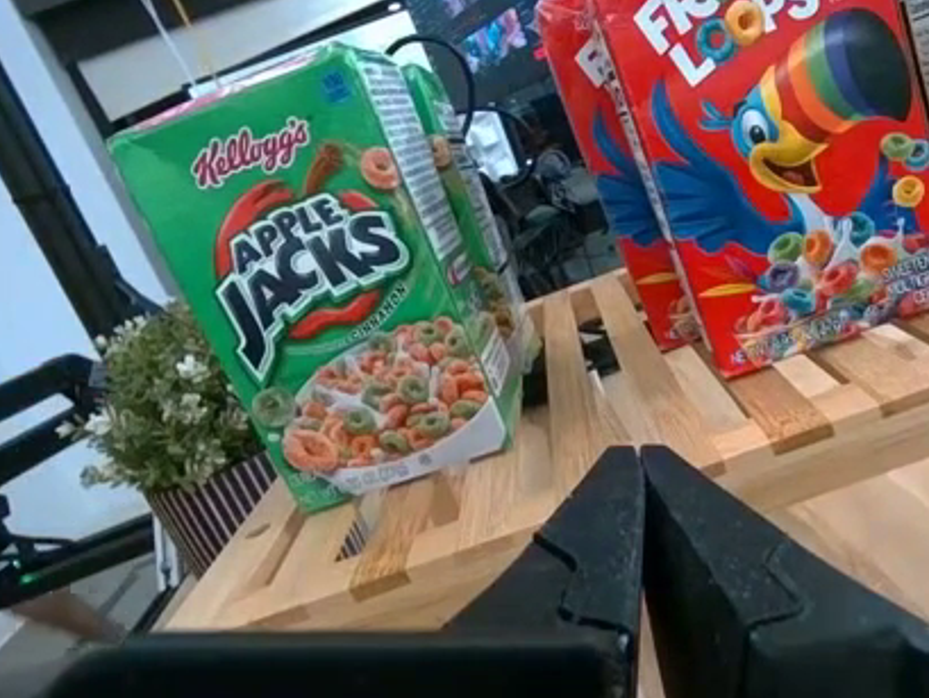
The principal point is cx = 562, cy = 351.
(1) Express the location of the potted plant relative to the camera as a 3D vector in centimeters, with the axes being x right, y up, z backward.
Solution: -27.8, -6.0, -49.9
